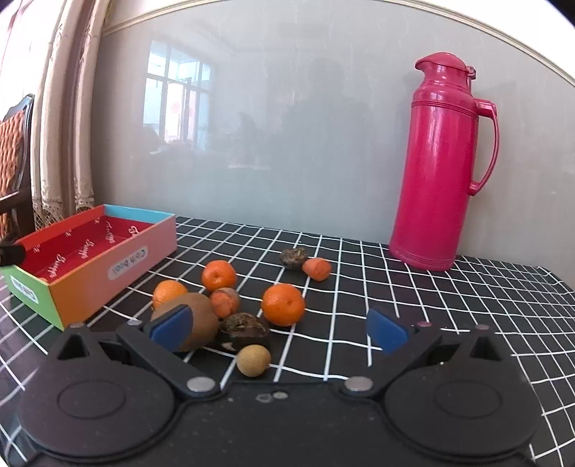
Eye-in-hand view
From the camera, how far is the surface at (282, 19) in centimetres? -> about 42.2 cm
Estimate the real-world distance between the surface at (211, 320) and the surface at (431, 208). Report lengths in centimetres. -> about 37.9 cm
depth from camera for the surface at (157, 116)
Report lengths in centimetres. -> about 55.0 cm
